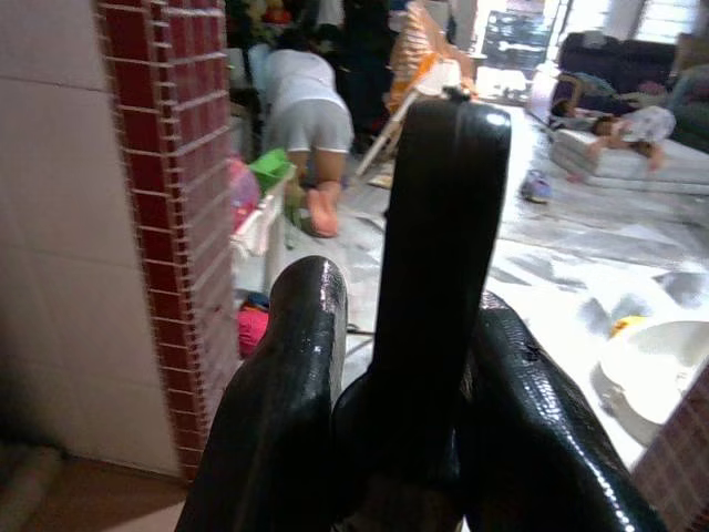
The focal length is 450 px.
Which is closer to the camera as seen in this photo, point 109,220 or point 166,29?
point 166,29

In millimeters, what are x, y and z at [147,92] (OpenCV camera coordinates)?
(-236, -194, 510)

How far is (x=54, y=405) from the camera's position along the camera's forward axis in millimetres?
847

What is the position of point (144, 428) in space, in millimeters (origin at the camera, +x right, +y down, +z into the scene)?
(-393, 307, 836)

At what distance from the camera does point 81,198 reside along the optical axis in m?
0.61

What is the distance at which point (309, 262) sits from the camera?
3.86 inches

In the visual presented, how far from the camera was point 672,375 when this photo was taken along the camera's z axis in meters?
1.18

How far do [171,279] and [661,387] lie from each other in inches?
46.76

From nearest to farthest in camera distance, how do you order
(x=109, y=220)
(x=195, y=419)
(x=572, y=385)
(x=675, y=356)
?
(x=572, y=385) < (x=109, y=220) < (x=195, y=419) < (x=675, y=356)

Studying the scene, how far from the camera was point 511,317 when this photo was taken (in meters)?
0.07

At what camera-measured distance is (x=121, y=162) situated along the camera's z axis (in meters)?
0.56

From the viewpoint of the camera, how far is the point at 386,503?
0.218 ft

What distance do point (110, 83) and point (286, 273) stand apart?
21.10 inches

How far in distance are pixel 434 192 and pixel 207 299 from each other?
69.2cm

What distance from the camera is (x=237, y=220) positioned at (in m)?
0.95

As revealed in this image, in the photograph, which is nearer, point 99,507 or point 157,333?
point 157,333

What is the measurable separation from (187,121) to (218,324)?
35.3 centimetres

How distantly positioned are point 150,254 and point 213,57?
0.28 meters

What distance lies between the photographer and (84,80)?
20.60 inches

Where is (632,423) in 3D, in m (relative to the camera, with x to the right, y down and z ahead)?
(0.668, 0.389, 1.084)

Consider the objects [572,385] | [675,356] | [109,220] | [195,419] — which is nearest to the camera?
[572,385]

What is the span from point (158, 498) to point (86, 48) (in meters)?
0.79

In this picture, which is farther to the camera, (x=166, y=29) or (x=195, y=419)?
(x=195, y=419)
